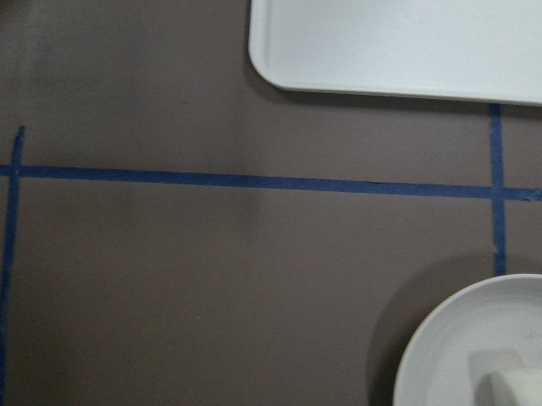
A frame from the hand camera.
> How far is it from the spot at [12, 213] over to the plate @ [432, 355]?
About 14.1 in.
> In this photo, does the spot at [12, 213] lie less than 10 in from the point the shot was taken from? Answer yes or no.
No
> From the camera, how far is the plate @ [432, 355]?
That's 11.7 in.
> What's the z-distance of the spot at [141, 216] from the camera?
About 12.9 in from the camera.
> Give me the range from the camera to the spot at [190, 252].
12.7 in from the camera.
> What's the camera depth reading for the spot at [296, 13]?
Roughly 13.3 in.
